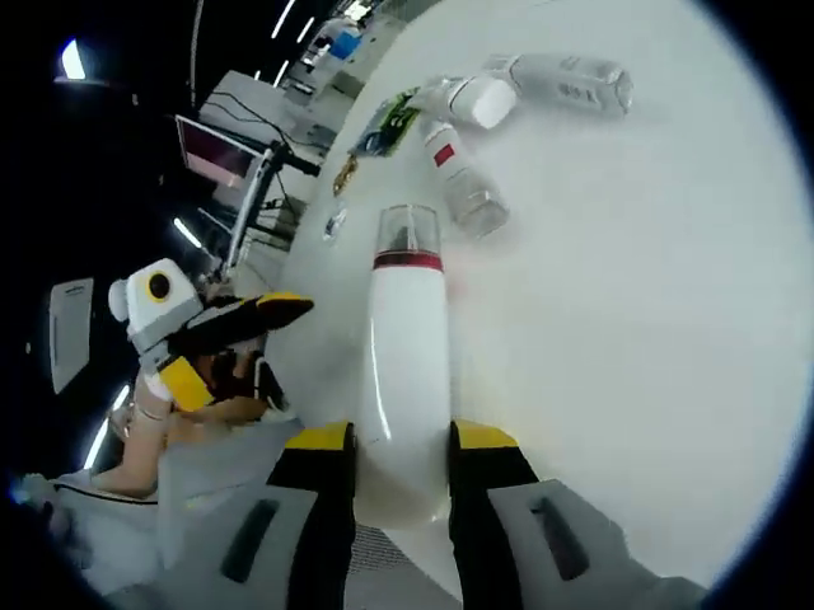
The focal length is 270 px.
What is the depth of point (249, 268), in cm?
159.0
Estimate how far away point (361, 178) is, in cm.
32.2
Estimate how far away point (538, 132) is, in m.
0.13
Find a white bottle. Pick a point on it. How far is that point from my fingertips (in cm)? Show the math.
Where the fingertips would meet: at (425, 416), depth ≈ 12.8 cm
White bottle: at (405, 381), depth ≈ 9.9 cm
Forward = object depth − fingertip depth = 9.9 − 12.8 = -2.9 cm
Right of the fingertips ≈ -1.1 cm
Down from the fingertips ≈ -2.7 cm
Distance = √(forward² + right² + down²) = √((-2.9)² + (-1.1)² + (-2.7)²) = 4.1 cm
